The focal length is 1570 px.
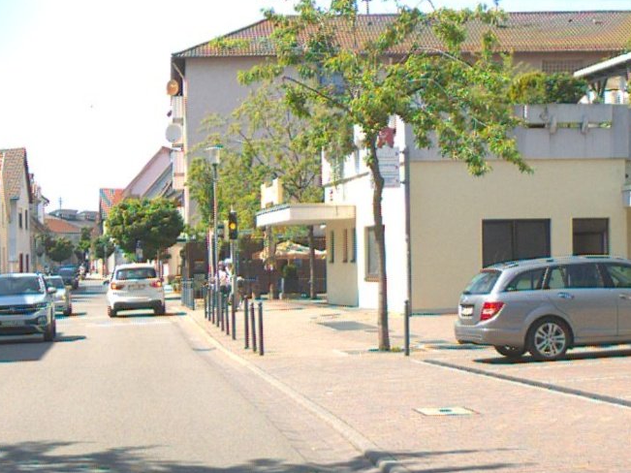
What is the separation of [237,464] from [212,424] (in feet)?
9.08

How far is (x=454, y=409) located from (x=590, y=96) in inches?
1407

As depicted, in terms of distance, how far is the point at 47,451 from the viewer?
40.9 feet

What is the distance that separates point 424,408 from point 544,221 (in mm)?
27753

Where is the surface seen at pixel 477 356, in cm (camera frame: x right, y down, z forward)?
(242, 172, 2360)

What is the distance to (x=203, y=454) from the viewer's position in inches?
487

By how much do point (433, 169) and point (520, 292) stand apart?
18.9m

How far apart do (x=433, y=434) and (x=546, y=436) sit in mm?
967

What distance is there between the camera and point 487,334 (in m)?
23.2

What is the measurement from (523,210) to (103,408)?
2776cm

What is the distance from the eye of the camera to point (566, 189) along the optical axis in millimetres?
42665

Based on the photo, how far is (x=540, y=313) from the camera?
922 inches

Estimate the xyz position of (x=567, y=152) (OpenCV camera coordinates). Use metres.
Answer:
(6.75, -2.14, 42.57)

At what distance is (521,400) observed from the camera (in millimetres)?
16098

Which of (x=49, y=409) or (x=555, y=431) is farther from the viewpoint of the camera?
(x=49, y=409)

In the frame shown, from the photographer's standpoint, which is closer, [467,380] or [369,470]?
[369,470]

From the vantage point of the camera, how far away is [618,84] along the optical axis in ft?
154

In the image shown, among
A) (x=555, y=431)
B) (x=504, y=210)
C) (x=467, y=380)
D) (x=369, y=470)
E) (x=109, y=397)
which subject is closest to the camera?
(x=369, y=470)

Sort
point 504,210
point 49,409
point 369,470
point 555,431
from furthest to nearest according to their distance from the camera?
point 504,210, point 49,409, point 555,431, point 369,470

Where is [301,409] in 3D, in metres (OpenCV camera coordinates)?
(-0.14, 1.72, 16.30)

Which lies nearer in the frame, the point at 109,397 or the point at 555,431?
the point at 555,431

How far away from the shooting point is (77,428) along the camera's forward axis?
14.0 m

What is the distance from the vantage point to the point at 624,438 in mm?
12636
